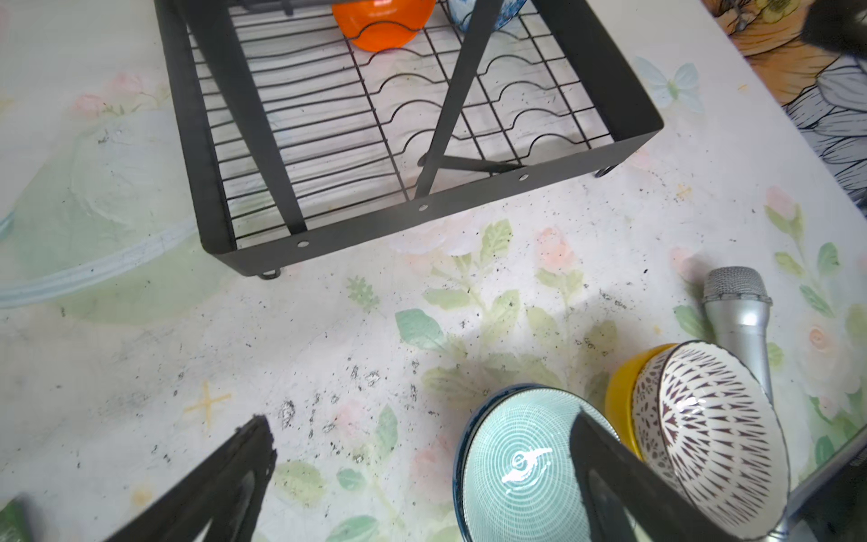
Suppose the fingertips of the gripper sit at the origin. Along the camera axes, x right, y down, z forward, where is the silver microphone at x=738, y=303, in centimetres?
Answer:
[30.1, -1.3, 19.4]
